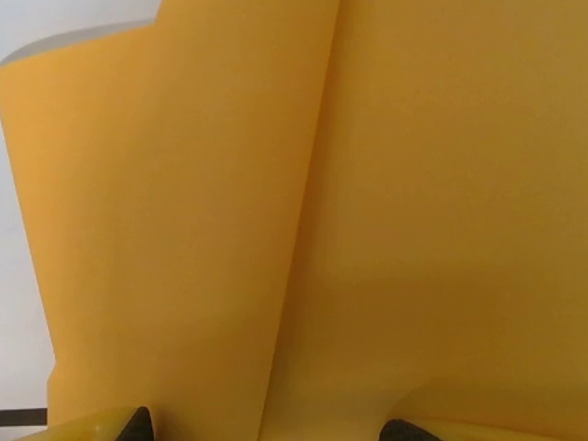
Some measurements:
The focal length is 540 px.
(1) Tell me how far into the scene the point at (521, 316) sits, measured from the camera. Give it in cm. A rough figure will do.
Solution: The z-distance from the camera to the point at (521, 316) is 7 cm.
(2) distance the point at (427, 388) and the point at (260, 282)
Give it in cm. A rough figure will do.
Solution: The vector from the point at (427, 388) to the point at (260, 282) has a length of 3 cm.
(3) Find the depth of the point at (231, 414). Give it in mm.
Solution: From where the picture was taken, the point at (231, 414) is about 83 mm away.
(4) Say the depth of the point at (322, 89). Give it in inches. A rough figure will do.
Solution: Along the camera's viewing axis, the point at (322, 89) is 3 in out.
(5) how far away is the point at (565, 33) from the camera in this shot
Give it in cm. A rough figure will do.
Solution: The point at (565, 33) is at a depth of 6 cm.
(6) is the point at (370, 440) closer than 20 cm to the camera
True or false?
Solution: True
